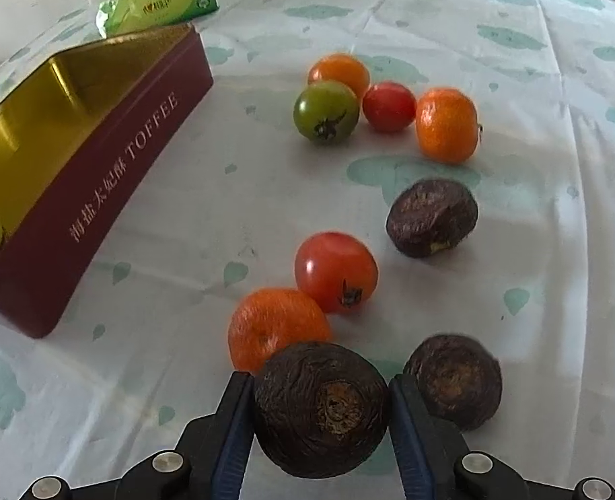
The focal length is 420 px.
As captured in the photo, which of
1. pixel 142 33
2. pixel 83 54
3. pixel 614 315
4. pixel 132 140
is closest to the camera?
pixel 614 315

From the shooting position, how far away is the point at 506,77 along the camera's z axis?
0.860ft

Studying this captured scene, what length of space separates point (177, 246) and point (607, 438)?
0.214 m

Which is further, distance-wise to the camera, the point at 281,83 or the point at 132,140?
the point at 281,83

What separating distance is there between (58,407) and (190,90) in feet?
0.719

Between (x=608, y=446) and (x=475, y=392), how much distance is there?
0.068 m

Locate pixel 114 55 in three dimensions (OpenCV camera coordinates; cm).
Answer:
(-16.9, -17.2, 30.5)

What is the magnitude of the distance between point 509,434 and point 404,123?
0.551ft

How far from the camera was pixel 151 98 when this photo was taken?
0.765ft

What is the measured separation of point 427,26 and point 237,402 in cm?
35.2

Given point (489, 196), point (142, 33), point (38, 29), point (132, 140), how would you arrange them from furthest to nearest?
point (38, 29) > point (142, 33) > point (132, 140) > point (489, 196)

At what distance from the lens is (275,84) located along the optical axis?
0.283 meters

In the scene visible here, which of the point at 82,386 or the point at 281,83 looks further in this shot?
the point at 281,83

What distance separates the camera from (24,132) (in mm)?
304

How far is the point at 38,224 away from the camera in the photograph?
167mm

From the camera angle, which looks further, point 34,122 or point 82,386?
point 34,122

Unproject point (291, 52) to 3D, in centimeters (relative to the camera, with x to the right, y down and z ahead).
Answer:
(-1.4, -16.3, 31.3)

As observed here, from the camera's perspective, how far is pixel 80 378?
16.5cm

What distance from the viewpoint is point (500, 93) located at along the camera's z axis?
0.249 metres

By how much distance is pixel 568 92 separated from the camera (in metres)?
0.247

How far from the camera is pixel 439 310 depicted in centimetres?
16.3

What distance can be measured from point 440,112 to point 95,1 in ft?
1.356

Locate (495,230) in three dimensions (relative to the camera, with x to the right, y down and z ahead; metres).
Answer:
(0.089, -0.010, 0.183)
